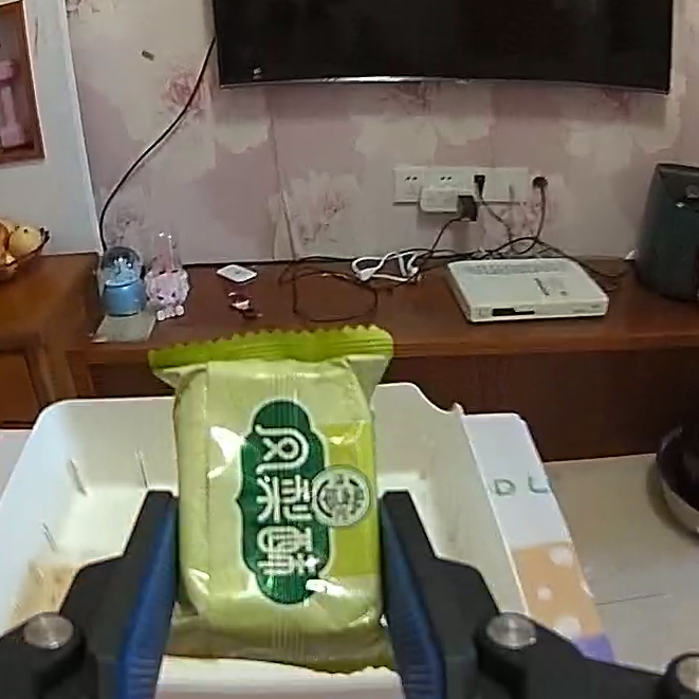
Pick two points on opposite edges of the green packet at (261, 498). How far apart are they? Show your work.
Real span ≈ 3.6 cm
Endpoints: (179, 498), (376, 498)
Span in the image = 376 − 179 = 197 px
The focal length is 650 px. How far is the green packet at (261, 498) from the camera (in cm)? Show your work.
Distance = focal length × real span / span in the image = 650 × 3.6 / 197 = 11.9 cm
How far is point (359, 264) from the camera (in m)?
1.565
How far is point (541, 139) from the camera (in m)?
1.428
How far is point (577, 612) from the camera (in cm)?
37.5
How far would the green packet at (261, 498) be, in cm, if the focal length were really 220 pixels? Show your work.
Distance = focal length × real span / span in the image = 220 × 3.6 / 197 = 4.0 cm
